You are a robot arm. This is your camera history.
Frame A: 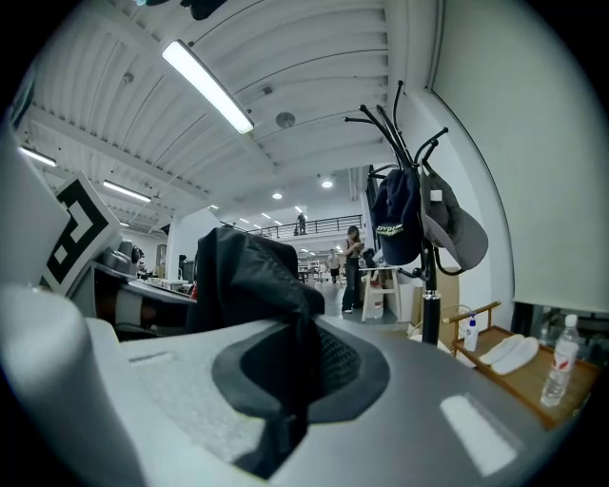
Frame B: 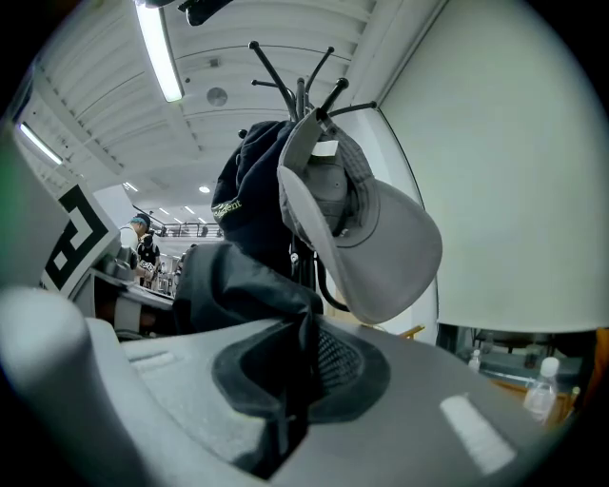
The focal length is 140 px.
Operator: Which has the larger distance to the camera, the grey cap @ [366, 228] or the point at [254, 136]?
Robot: the point at [254, 136]
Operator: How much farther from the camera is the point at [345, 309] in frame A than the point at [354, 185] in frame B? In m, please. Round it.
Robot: 2.2 meters
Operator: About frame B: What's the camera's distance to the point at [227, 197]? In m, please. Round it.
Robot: 0.2 meters
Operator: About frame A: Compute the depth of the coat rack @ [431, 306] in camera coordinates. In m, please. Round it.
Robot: 0.3 meters
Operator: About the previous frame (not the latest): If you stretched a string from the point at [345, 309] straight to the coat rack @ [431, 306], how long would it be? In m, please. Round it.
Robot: 2.4 meters
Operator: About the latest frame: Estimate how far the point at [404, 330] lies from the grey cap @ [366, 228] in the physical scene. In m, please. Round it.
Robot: 0.8 meters
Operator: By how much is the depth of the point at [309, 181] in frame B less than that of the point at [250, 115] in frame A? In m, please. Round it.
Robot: 1.2 meters
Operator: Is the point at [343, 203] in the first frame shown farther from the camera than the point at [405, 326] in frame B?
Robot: yep
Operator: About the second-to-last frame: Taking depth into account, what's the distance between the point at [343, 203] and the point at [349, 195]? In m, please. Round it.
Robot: 0.4 meters
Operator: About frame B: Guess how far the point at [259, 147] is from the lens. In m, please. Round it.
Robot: 0.2 meters
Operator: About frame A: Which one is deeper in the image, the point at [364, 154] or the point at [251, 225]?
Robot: the point at [251, 225]
